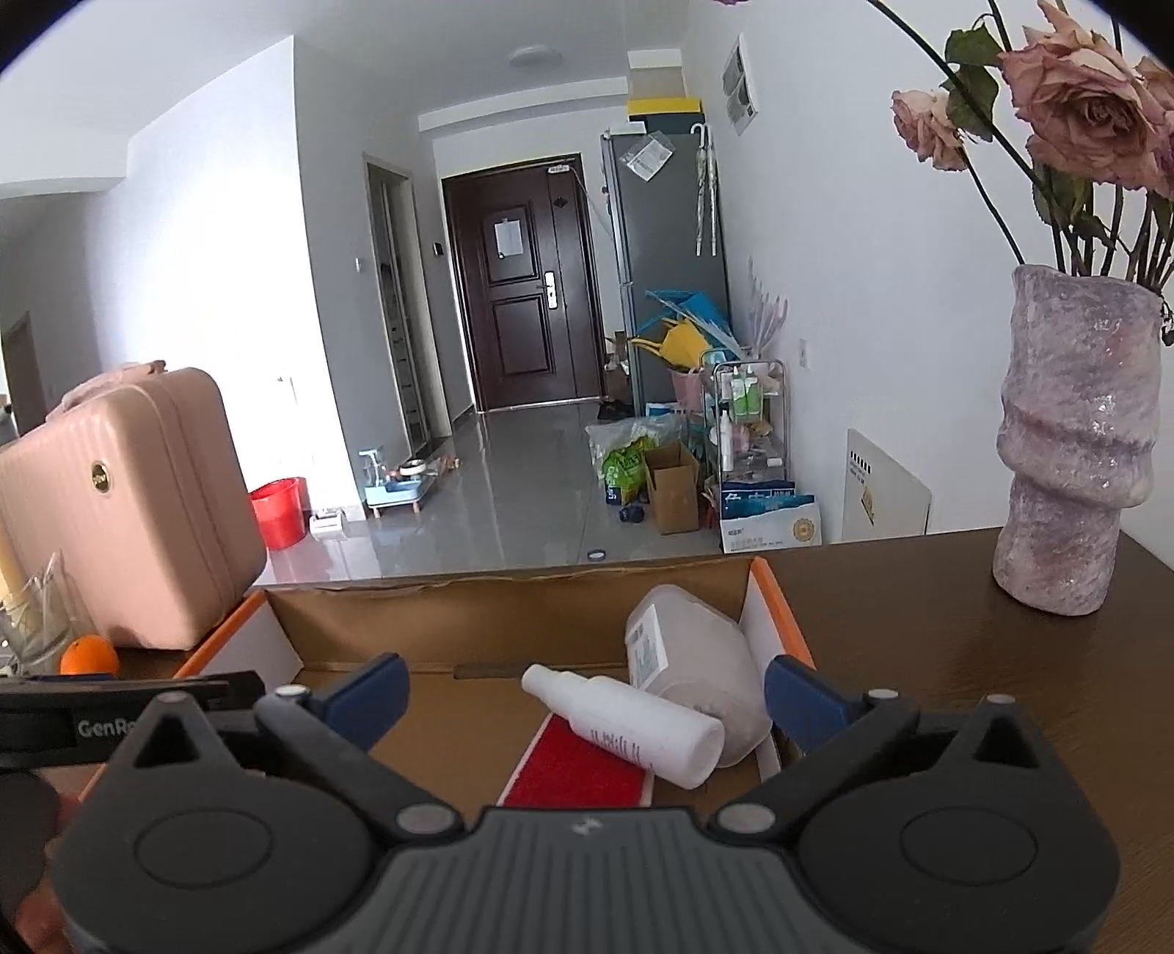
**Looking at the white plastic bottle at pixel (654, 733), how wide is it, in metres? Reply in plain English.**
The white plastic bottle at pixel (654, 733) measures 0.027 metres across.

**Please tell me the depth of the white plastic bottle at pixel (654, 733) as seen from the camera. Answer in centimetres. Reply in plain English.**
Relative to the camera, the white plastic bottle at pixel (654, 733) sits at a depth of 19.0 centimetres.

